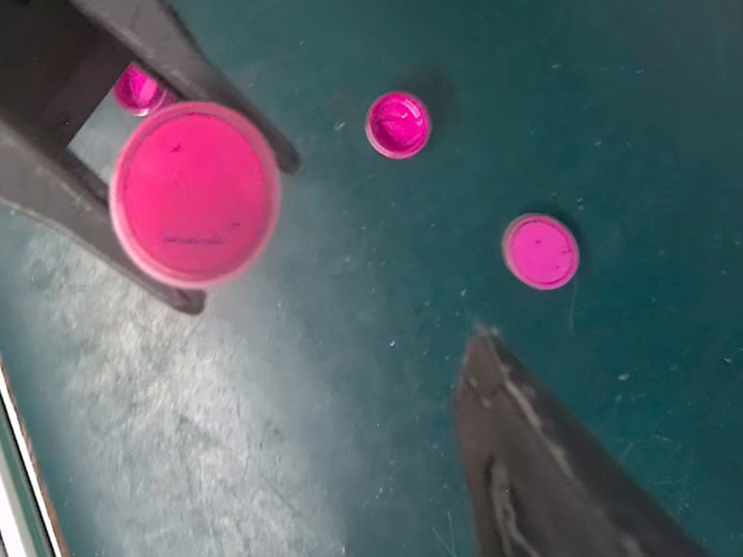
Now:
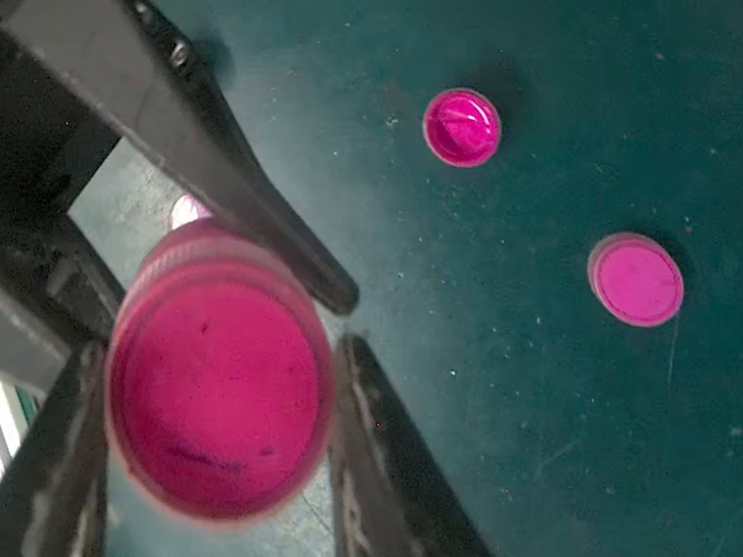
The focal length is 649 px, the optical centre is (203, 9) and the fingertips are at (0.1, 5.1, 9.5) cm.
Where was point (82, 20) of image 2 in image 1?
out of view
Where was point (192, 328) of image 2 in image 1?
[173, 151]
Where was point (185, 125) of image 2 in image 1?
[169, 29]
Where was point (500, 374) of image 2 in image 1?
[432, 341]
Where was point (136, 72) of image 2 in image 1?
out of view
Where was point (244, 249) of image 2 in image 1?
[212, 106]
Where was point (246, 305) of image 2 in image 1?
[213, 130]
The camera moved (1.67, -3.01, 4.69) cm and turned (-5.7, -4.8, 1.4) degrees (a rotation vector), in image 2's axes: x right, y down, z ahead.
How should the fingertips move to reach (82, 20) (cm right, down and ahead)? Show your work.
Same point in image 1: out of view, so can't triangulate
Depth: about 12.2 cm
Right of the camera = (x - centre x) * depth / focal length = (82 - 203) * 12.2 / 649 = -2.3 cm
Down from the camera = (y - centre y) * depth / focal length = (20 - 9) * 12.2 / 649 = 0.2 cm
Offset = (right, down, depth) - fingertips = (-2.3, 0.2, 12.2) - (0.1, 5.1, 9.5) = (-2.4, -4.9, 2.7) cm
Between the fingers? no
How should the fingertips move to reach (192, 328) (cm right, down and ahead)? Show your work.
Same point in image 1: (173, 151)
Lens distortion: small
Without the rotation = (173, 151) rotated by (5.7, 4.8, -1.4) degrees = (230, 85)
Parallax in y = 85 - 328 = -243 px
Pixels from centre = 85 - 9 = 76 px
Depth = (focal length * move down - pixels from centre * move ahead) / parallax = (649 * (-3.01) - 76 * 4.69) / (-243) = (-1953.49 - 356.44) / (-243) = -2309.93 / (-243) = 9.5 cm
Right of the camera: about -0.2 cm
Down from the camera: about 4.4 cm
Offset = (right, down, depth) - fingertips = (-0.2, 4.4, 9.5) - (0.1, 5.1, 9.5) = (-0.3, -0.7, 0.0) cm
Between the fingers? yes
